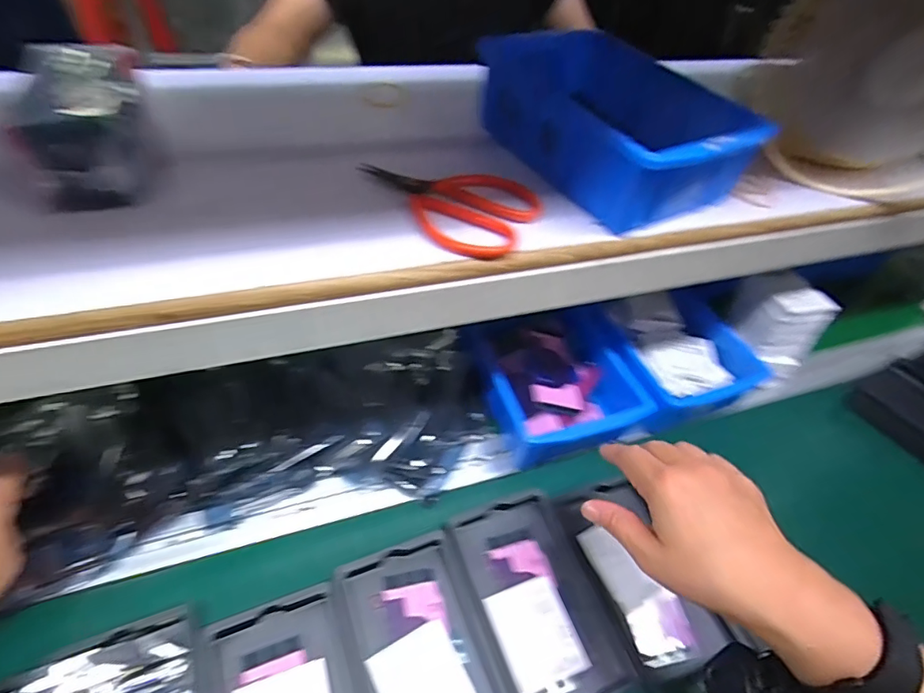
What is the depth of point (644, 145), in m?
0.367
